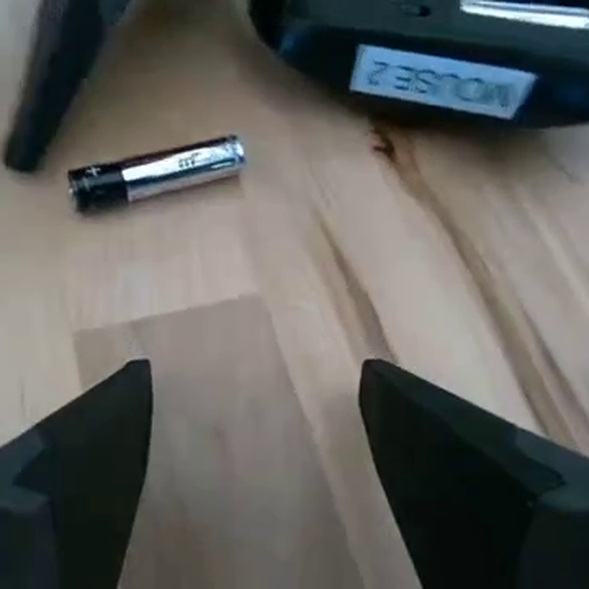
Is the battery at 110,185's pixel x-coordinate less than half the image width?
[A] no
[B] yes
B

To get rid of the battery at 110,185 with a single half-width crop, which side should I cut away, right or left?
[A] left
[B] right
A

